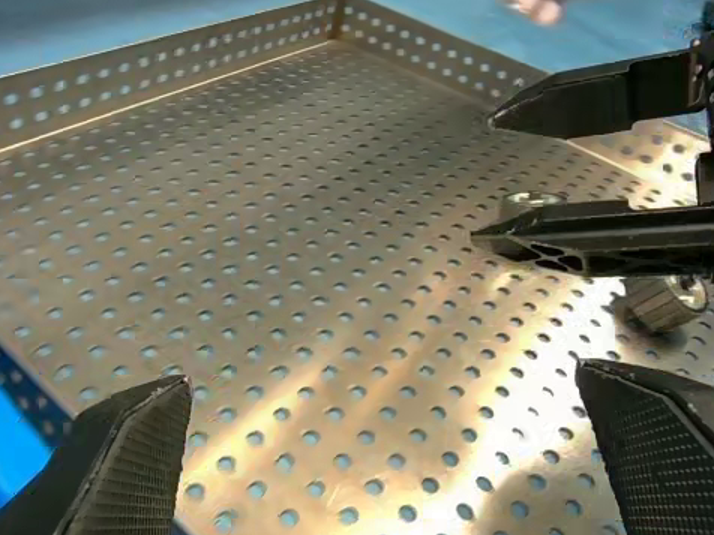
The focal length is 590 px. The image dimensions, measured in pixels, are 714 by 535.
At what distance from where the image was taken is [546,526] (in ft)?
0.70

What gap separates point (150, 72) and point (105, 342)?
225 mm

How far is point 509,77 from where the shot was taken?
47.2 cm

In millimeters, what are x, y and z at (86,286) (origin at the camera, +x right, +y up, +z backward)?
(-125, -9, -267)

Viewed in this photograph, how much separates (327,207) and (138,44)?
16.7cm

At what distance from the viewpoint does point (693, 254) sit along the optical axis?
0.596 ft

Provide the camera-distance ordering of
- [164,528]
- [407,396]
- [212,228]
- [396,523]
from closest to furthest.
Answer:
[164,528] → [396,523] → [407,396] → [212,228]

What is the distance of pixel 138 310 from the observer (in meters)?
0.26

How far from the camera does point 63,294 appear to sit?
26.3cm

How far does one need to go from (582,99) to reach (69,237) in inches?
9.52

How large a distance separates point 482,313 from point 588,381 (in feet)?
0.62

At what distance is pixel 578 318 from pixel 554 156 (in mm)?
176

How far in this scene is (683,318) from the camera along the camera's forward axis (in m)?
0.30

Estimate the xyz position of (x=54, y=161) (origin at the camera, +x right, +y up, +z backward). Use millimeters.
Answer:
(-175, 62, -337)

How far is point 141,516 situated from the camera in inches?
2.98

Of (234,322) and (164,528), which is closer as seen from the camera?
(164,528)

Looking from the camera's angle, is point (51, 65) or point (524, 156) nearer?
point (51, 65)

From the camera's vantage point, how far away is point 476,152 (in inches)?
16.83

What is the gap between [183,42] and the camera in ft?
1.34

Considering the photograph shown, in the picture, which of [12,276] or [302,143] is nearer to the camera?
[12,276]

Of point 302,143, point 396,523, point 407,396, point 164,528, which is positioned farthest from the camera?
point 302,143

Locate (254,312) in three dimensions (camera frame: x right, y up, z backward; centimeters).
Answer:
(-4.8, -2.1, -27.6)

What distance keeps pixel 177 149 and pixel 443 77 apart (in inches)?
9.42
